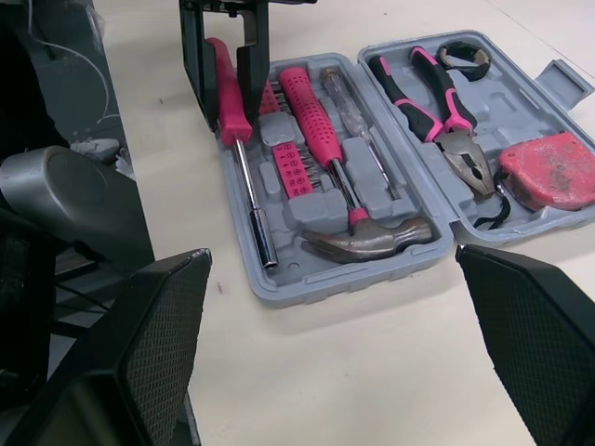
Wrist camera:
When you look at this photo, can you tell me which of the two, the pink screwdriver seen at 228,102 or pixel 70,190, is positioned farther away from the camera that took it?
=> Measured from the camera, the farther of the pink screwdriver seen at 228,102 and pixel 70,190 is pixel 70,190.
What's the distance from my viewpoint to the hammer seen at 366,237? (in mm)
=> In this image, the depth of the hammer seen at 366,237 is roughly 212 mm.
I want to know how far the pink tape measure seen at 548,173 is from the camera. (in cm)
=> Measured from the camera, the pink tape measure seen at 548,173 is 23 cm away.
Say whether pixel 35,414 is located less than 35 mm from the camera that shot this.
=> no
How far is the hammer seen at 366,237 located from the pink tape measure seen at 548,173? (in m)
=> The distance separating the hammer seen at 366,237 and the pink tape measure seen at 548,173 is roughly 0.13 m.
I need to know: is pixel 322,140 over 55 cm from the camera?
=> no
